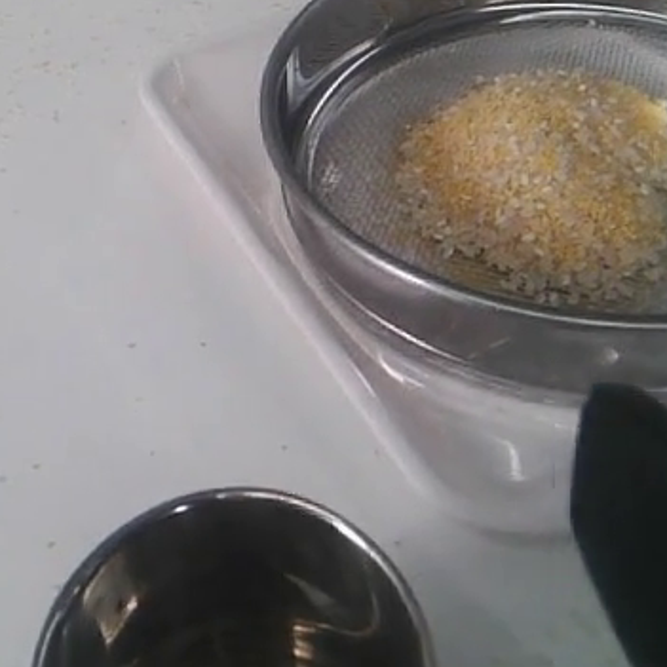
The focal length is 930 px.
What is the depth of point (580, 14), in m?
0.386
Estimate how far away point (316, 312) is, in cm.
31.5
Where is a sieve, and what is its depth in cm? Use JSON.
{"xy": [523, 329], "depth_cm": 25.1}
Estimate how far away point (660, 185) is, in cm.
31.9
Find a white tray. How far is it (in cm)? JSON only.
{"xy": [240, 151], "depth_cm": 37.4}
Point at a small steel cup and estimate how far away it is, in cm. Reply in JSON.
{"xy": [232, 605], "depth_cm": 19.8}
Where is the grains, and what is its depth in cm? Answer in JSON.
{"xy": [542, 179], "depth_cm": 32.0}
